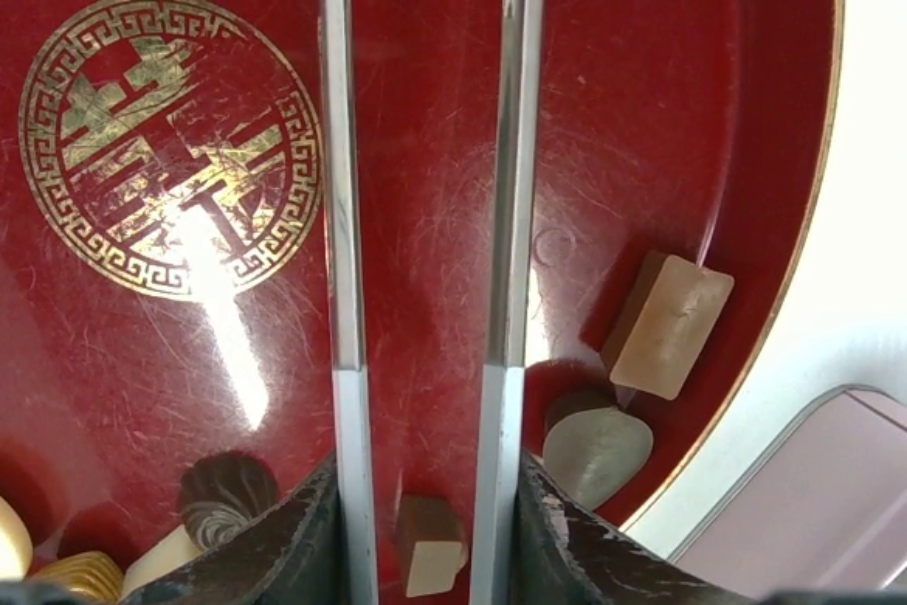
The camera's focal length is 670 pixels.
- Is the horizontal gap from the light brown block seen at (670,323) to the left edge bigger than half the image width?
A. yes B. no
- A.
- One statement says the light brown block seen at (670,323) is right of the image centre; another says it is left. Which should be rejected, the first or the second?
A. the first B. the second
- B.
